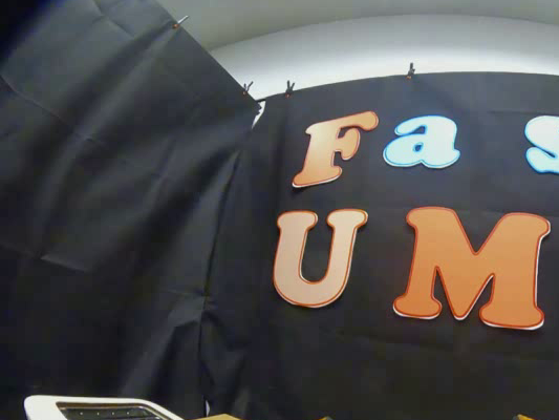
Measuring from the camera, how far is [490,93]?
1017 mm

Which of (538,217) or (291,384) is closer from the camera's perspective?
(538,217)

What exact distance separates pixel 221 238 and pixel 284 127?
23.36 inches

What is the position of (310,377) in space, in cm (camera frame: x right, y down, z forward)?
(5.4, 50.2, 82.4)

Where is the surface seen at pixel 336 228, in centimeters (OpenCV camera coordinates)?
(16.6, 6.2, 100.0)

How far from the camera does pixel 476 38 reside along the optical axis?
1.319m

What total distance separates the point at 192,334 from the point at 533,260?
1.062 m

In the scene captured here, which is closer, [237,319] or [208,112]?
[237,319]

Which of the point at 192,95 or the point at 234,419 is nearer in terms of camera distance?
the point at 234,419

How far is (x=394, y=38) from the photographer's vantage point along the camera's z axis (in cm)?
157.2

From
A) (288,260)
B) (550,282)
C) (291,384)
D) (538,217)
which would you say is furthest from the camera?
(288,260)

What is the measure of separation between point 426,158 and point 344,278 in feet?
1.582

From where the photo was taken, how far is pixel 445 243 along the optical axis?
30.34 inches

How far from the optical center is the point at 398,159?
1027 mm

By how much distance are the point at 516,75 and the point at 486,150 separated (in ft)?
1.730

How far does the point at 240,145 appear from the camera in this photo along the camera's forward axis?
59.44 inches

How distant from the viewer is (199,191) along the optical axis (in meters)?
1.302

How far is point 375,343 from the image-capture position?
74.9 centimetres

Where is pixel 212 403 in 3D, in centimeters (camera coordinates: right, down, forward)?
(-29.7, 69.4, 99.2)

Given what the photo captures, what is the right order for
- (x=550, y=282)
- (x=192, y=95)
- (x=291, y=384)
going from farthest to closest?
(x=192, y=95) → (x=291, y=384) → (x=550, y=282)

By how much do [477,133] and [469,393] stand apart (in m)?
0.865

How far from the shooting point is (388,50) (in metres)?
1.522

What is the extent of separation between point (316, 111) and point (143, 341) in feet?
3.844
